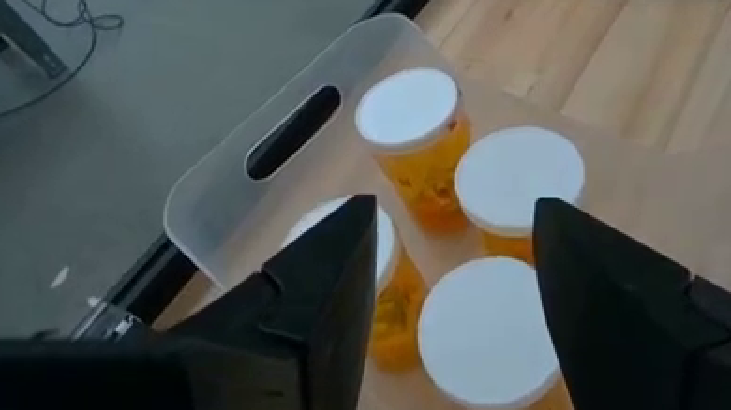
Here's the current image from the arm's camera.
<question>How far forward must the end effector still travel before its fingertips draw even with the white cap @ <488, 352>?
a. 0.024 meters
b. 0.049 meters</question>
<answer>b. 0.049 meters</answer>
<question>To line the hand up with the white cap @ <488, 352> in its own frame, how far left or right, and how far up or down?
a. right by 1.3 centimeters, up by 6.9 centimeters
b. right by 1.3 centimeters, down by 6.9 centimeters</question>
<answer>b. right by 1.3 centimeters, down by 6.9 centimeters</answer>
